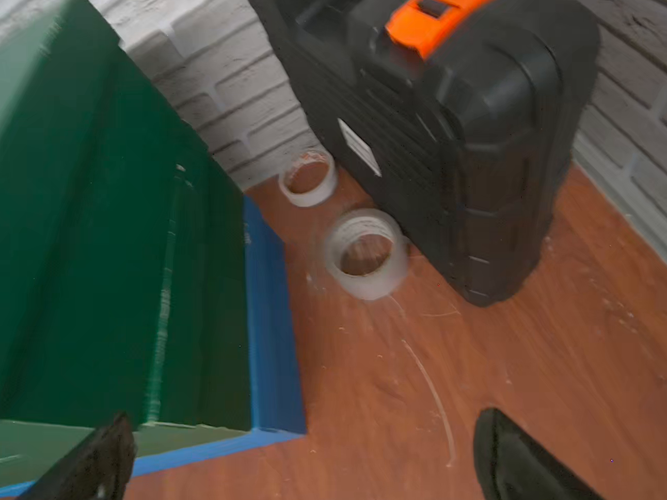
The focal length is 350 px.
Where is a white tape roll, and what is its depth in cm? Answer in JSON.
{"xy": [360, 223], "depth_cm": 44.5}
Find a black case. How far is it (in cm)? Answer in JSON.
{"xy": [466, 119], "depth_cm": 16.8}
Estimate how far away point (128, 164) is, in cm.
24.2
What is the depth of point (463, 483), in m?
0.315
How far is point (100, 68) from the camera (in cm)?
24.2
